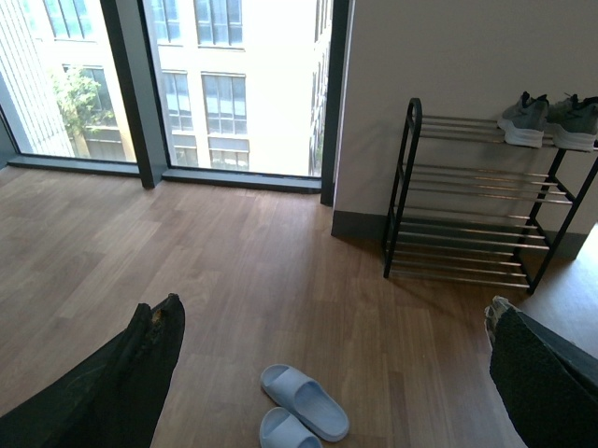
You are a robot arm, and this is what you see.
The estimated width of the light blue slide at (297, 392) is 7.9 centimetres.
The length of the light blue slide at (297, 392) is about 21.2 centimetres.
The range from the camera to the light blue slide at (297, 392) is 76.3 centimetres.
The range from the camera to the grey sneaker at (521, 121) is 90.4 centimetres.
